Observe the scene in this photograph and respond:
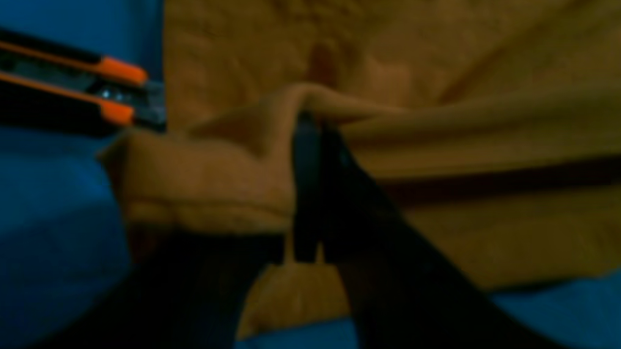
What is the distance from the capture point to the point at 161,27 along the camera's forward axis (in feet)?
0.554

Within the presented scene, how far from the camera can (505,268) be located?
0.156 m

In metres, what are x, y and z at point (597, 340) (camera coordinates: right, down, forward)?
(0.144, 0.084, 0.167)

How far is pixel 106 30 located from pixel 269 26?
0.282 ft

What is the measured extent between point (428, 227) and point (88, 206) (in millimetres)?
164

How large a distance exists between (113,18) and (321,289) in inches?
6.89

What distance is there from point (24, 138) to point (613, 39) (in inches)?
12.57

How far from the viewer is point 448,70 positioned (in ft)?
0.578

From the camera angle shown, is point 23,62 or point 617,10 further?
point 617,10

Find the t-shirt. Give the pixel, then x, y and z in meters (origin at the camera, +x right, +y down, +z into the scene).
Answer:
(395, 41), at (0.044, -0.069, 0.173)

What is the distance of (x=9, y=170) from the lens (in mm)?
158

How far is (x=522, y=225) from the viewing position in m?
0.163

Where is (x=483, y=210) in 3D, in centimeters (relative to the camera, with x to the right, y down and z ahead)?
(8.3, 1.7, 16.1)

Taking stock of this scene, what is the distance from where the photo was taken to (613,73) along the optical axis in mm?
185

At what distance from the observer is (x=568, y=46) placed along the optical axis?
184 millimetres

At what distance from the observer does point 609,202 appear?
0.549ft
